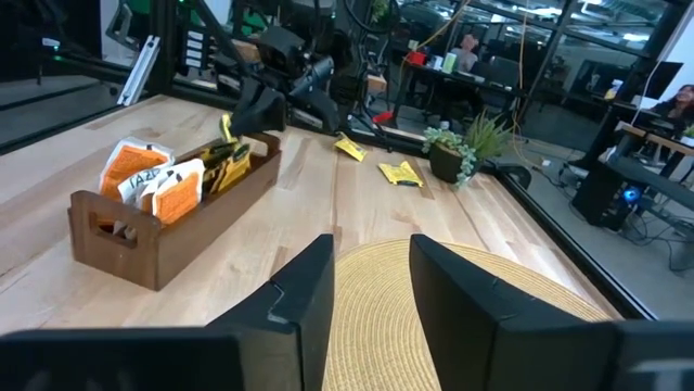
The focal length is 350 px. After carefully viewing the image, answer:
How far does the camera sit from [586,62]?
381.0cm

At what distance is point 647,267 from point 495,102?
87.93 inches

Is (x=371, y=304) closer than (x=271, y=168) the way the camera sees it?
Yes

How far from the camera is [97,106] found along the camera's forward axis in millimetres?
572

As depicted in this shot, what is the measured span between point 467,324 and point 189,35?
2.596 ft

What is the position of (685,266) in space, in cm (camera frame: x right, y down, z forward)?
(262.3, 55.7, 267.7)

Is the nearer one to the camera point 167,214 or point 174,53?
point 167,214

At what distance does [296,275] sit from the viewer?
3.00 inches

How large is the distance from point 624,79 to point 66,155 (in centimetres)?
454.8

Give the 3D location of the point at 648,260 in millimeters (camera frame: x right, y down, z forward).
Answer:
(2369, 513, 2705)

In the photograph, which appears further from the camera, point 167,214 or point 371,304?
point 371,304

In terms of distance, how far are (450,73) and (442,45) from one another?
1.489 feet

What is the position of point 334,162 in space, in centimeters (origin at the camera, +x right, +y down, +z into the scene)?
(-1.7, -5.5, 61.4)

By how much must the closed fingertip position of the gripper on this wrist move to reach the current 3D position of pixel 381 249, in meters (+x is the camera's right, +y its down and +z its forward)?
(0.032, 0.045, 0.297)

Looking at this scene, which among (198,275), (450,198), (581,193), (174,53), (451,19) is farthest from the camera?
(451,19)

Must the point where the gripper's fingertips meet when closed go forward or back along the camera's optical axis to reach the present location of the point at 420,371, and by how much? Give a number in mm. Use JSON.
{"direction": "forward", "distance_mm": 159}

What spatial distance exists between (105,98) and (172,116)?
0.128 m

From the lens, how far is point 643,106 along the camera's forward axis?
11.222 ft

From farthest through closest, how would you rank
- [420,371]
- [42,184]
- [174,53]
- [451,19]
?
[451,19] → [174,53] → [42,184] → [420,371]

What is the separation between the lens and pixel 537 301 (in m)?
0.066

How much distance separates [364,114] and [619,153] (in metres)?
3.683

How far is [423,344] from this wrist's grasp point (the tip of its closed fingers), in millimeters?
220

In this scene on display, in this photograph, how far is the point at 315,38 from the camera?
0.465 metres

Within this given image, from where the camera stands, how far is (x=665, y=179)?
2775mm

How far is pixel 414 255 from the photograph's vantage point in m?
0.099

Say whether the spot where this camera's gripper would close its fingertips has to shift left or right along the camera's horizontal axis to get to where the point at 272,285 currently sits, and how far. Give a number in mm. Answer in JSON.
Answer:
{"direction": "left", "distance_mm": 25}

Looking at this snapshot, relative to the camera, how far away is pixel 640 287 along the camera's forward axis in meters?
2.293
